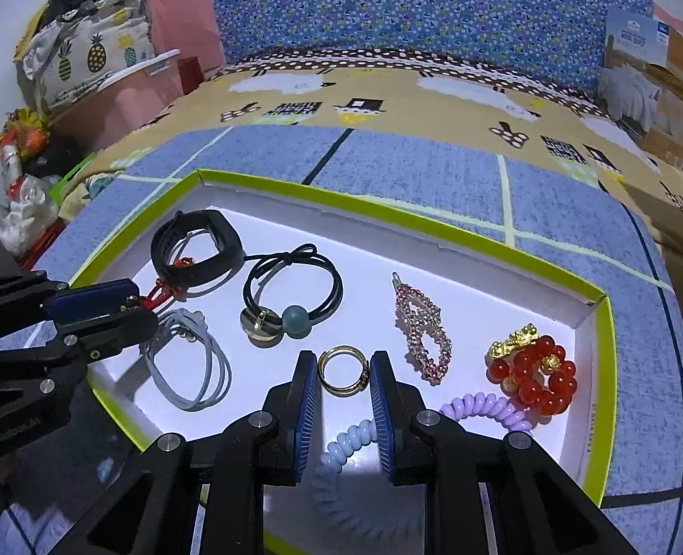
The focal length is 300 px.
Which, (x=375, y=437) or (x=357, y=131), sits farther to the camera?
(x=357, y=131)

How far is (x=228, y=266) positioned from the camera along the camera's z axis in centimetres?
16.4

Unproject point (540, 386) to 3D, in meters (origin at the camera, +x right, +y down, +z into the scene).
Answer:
(0.085, 0.046, 0.103)

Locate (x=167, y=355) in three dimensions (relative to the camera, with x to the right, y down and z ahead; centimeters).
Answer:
(-9.0, 4.0, 13.6)

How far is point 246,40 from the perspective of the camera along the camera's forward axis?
3.283 ft

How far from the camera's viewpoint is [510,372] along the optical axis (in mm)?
114

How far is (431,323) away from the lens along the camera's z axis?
137 millimetres

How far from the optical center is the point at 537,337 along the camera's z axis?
0.11 meters

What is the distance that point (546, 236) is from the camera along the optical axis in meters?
0.18

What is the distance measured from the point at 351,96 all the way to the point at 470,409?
2.179 ft

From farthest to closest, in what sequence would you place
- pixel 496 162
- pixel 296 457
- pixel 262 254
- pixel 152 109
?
pixel 152 109
pixel 496 162
pixel 262 254
pixel 296 457

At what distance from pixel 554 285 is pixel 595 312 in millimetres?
29

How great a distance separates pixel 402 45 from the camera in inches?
36.52

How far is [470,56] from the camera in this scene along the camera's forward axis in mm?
883

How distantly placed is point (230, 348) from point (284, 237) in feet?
0.26

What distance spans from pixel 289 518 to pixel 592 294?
173 millimetres

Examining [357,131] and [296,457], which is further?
[357,131]
